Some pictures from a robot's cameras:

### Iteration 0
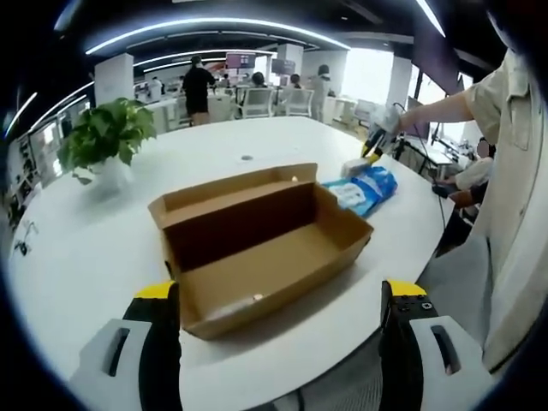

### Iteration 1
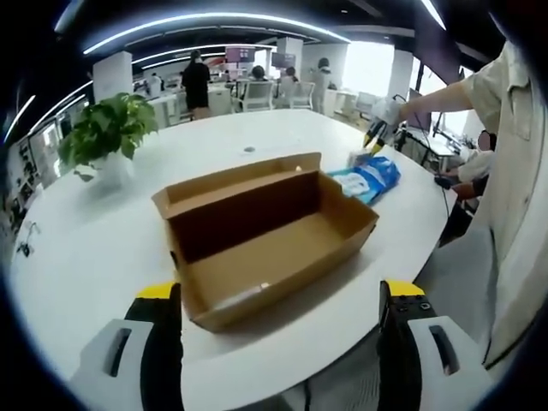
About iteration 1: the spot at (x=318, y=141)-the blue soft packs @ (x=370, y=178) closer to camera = blue soft packs @ (x=370, y=178)
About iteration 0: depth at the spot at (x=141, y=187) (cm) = 44
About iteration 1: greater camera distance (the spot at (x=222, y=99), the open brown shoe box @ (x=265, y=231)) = spot at (x=222, y=99)
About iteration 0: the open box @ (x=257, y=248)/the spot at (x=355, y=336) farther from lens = open box @ (x=257, y=248)
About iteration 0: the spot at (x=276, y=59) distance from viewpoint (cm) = 279
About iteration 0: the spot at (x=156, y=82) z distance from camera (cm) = 349
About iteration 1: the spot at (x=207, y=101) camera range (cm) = 235
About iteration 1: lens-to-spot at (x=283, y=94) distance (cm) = 278
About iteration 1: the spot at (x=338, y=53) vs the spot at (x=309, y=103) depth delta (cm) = 101
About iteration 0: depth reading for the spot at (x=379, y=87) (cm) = 368
